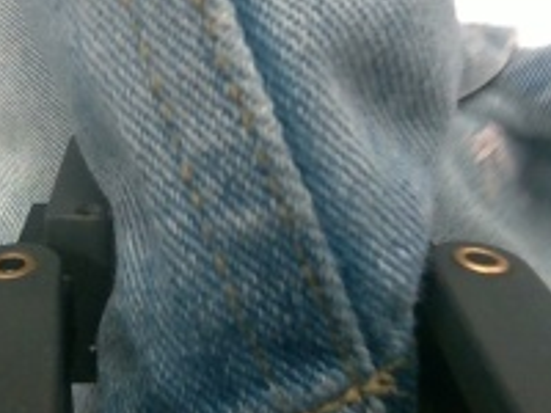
the depth at the denim seen at <271, 94>, in centimetres? Format: JSON
=> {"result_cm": 6.9}
How far into the scene is the spot at pixel <276, 290>, counting from the camera, in centimetres? Format: JSON
=> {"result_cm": 6.9}
How far from the camera would you say the spot at pixel <334, 202> is, in centimetres? Format: JSON
=> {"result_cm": 7.1}
What's the camera's distance to the spot at pixel <433, 375>, in centimetres? Format: JSON
=> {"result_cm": 7.6}
Tell me if the spot at pixel <216, 163> is beyond 20 cm from the camera. Format: JSON
=> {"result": false}
